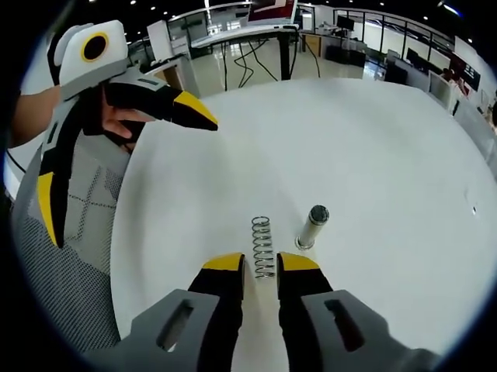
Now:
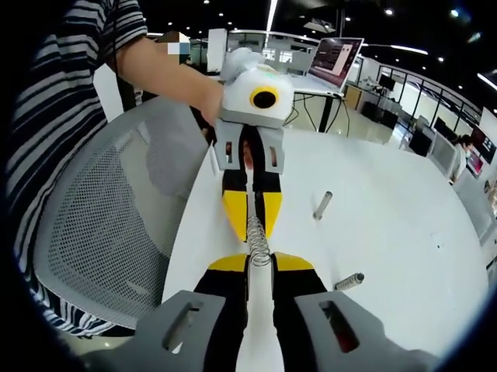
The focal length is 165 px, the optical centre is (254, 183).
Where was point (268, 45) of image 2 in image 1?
[212, 21]
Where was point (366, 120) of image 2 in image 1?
[333, 64]
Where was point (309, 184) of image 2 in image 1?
[278, 169]
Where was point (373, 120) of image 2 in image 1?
[340, 62]
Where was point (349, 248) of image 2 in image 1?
[376, 284]
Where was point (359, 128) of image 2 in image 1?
[328, 73]
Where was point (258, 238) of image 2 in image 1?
moved
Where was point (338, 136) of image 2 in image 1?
[307, 79]
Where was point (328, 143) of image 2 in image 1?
[297, 90]
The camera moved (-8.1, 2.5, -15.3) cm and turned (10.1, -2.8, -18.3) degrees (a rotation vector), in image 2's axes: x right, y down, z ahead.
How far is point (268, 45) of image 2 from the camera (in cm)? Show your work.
Same point in image 1: (212, 21)
Lens distortion: too large to triangulate
Depth ≈ 377.4 cm
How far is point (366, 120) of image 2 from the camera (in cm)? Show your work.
Same point in image 1: (333, 64)
Lens distortion: too large to triangulate
Depth ≈ 360.3 cm
